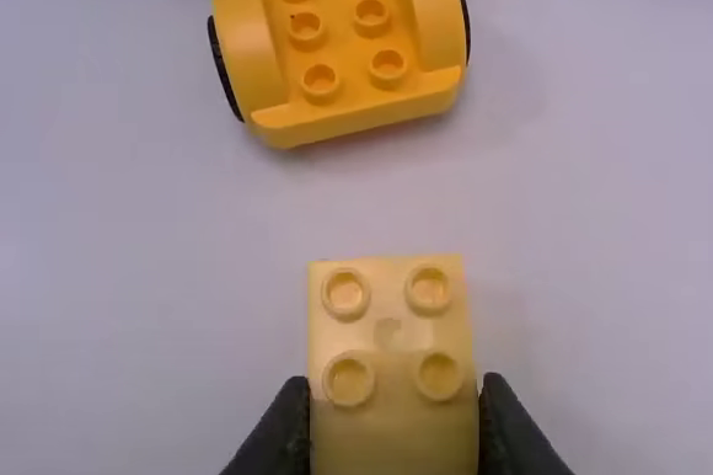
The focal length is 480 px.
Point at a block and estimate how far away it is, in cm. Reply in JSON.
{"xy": [391, 369], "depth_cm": 9.0}
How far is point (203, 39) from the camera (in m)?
0.144
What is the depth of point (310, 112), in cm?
11.1
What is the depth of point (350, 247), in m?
0.121
